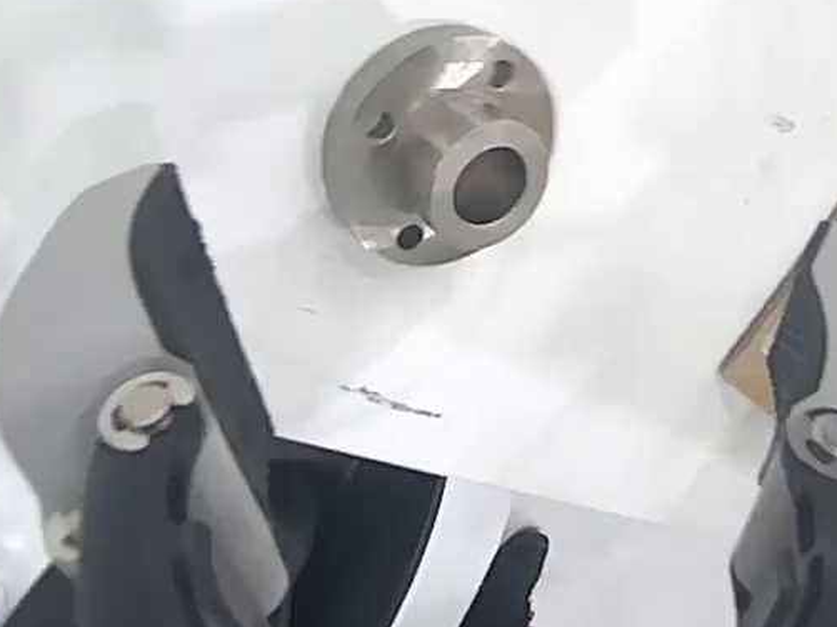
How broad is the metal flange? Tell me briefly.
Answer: The width across the metal flange works out to 4.9 cm.
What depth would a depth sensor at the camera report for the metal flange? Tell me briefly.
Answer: From the viewpoint of this photo, the metal flange is 15.9 cm away.
